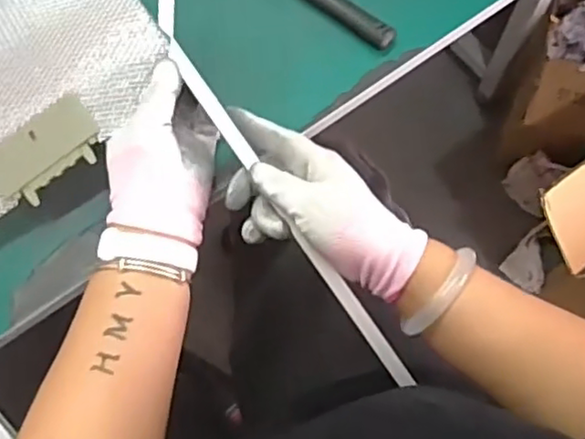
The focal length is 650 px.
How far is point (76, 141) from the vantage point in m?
0.485

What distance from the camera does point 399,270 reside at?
448 millimetres

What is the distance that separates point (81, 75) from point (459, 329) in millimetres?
338

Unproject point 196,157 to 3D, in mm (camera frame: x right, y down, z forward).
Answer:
(-74, -50, 498)

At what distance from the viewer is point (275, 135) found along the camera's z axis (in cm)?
47.5

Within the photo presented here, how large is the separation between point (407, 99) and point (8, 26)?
0.981 metres

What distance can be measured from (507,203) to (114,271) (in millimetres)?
1035

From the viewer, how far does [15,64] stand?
503 mm

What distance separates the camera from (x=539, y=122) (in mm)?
1149

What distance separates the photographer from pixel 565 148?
3.829 ft

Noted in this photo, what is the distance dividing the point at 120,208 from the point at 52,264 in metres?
0.106

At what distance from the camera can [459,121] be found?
4.380 ft

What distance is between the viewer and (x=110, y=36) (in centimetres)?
49.6

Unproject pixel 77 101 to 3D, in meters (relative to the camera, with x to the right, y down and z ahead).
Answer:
(-0.164, -0.091, 0.490)

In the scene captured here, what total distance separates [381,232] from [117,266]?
18.0cm

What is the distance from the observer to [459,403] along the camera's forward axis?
38.0 cm

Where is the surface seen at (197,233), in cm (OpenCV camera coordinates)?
(-6.8, 0.8, 46.6)
